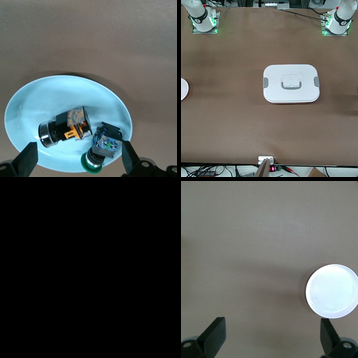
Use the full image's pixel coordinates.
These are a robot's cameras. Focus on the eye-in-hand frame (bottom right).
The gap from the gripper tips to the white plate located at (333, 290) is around 424 mm.
